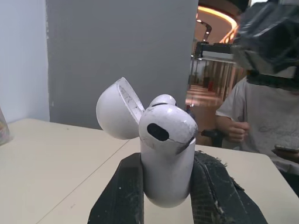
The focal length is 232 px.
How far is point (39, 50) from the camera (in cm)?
84.6
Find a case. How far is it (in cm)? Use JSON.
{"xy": [165, 169], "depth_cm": 7.8}
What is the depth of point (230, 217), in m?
0.06
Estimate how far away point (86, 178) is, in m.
0.42
